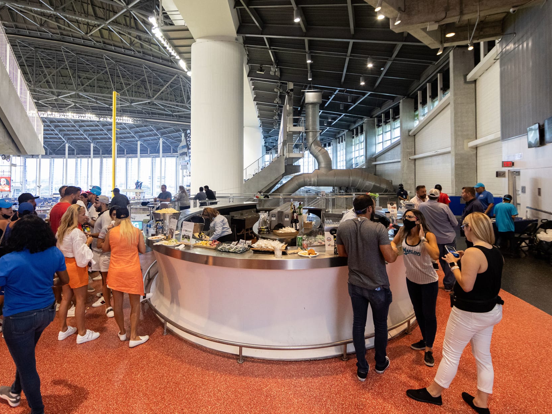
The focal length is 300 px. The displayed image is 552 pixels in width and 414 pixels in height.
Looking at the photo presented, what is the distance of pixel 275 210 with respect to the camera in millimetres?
5208

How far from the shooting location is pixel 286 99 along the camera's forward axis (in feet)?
52.0

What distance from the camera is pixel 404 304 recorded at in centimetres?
384

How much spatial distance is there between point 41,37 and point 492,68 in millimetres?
20621

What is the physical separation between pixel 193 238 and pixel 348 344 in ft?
6.81

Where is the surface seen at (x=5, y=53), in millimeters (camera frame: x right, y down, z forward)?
(-6688, -3785, 6627)

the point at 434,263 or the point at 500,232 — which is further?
the point at 500,232

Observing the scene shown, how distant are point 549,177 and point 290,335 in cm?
755

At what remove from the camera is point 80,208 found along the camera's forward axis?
311cm

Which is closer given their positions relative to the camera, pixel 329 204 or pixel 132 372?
pixel 132 372

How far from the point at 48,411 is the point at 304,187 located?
28028 millimetres

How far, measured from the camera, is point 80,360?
2.80 m

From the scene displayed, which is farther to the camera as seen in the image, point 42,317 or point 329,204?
point 329,204

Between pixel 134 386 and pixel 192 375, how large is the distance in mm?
510

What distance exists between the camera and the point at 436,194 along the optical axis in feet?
15.9

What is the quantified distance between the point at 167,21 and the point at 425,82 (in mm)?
12473

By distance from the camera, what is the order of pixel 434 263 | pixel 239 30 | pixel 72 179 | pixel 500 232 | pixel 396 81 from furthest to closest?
pixel 72 179
pixel 396 81
pixel 239 30
pixel 500 232
pixel 434 263

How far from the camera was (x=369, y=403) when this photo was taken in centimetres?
245

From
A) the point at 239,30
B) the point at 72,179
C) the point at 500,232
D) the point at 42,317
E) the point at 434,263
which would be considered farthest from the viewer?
the point at 72,179

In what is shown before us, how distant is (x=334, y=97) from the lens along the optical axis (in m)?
20.1

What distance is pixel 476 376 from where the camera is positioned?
9.47 ft

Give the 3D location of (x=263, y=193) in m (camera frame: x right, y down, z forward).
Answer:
(-0.82, -0.74, 16.72)

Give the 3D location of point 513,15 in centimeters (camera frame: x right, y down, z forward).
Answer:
(612, -502, 853)
